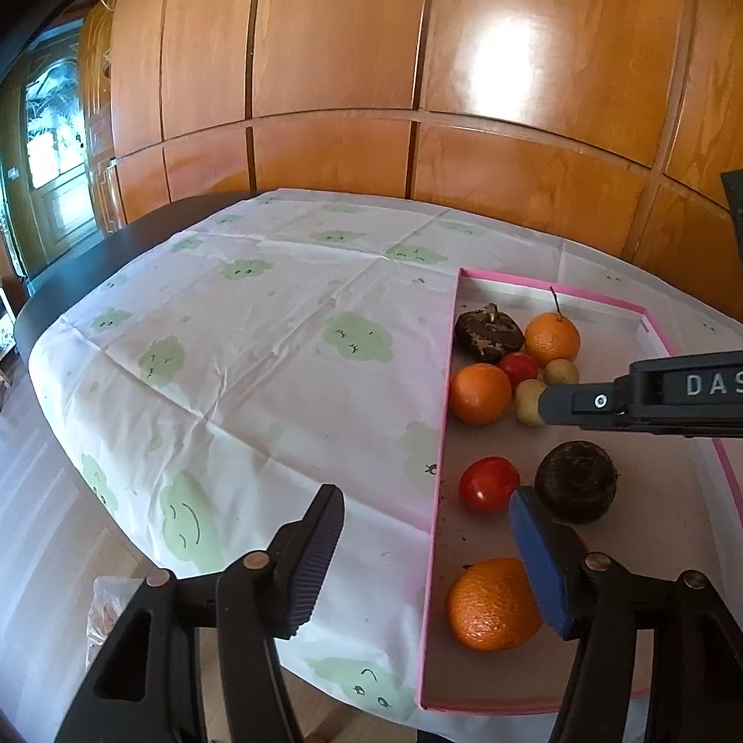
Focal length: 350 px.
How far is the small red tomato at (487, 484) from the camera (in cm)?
16.1
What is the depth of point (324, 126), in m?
0.470
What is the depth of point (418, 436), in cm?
19.5
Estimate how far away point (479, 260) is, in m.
0.358
